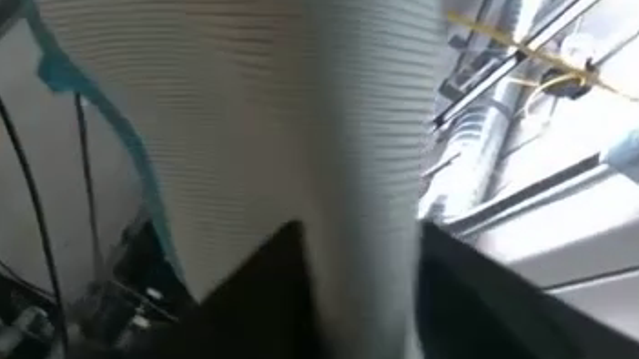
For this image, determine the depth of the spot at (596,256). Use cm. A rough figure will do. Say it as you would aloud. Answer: three hundred twenty-five centimetres
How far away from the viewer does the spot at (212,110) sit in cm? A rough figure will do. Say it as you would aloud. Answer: ten centimetres
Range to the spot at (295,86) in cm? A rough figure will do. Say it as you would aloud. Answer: nine centimetres
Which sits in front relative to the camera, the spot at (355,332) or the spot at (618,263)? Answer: the spot at (355,332)
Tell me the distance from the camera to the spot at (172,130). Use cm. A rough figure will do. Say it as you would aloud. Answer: eleven centimetres
